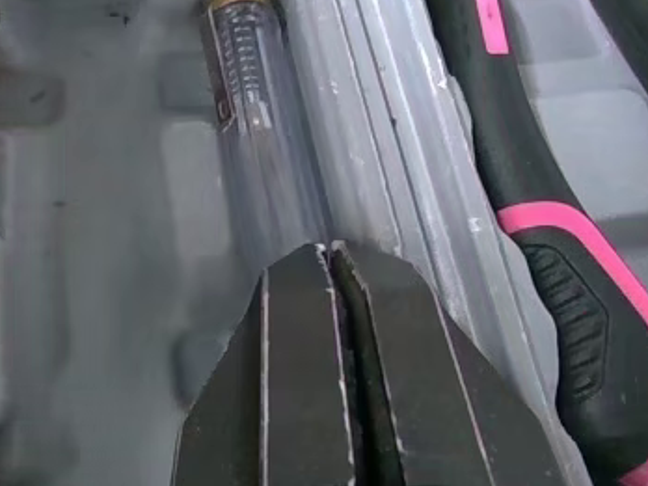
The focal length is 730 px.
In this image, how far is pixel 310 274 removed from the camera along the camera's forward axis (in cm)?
9.0

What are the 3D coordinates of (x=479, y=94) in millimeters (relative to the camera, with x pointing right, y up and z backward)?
(25, 25, -123)

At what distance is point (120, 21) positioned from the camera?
12.8 centimetres

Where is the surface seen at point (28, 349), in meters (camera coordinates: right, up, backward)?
(-0.043, -0.015, -0.102)

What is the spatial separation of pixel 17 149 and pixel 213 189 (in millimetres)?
33

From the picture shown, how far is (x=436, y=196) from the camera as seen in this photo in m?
0.110

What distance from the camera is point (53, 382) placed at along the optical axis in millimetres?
101

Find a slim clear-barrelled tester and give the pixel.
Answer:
(259,131)

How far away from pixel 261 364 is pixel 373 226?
0.144ft

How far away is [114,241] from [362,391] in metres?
0.058

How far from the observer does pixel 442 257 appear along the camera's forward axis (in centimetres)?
10.5

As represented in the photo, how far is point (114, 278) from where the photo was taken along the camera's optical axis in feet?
0.357

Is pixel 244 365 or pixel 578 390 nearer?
pixel 244 365

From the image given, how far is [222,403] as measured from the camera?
0.066 m

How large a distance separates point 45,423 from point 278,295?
4.1cm

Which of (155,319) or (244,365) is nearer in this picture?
(244,365)

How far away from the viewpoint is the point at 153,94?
123mm
